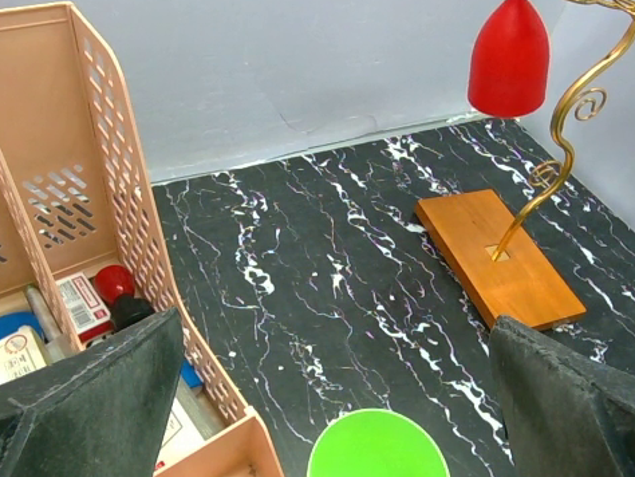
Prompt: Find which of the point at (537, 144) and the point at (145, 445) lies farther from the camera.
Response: point at (537, 144)

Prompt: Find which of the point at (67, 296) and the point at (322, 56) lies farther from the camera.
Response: point at (322, 56)

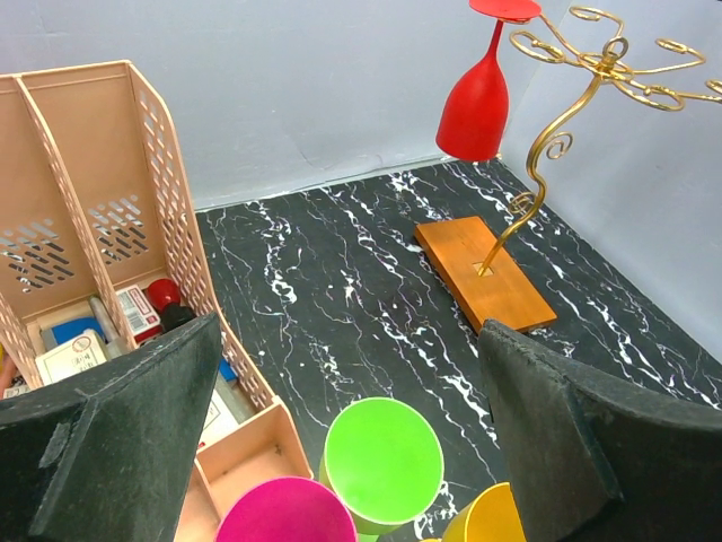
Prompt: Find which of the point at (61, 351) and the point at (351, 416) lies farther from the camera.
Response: point at (61, 351)

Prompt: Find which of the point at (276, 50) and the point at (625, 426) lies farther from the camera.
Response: point at (276, 50)

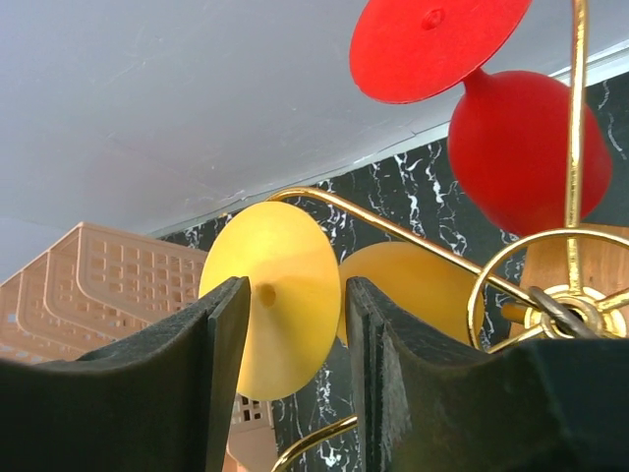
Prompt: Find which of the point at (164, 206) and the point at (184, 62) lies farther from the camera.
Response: point at (164, 206)

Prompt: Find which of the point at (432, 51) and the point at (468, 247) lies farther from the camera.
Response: point at (468, 247)

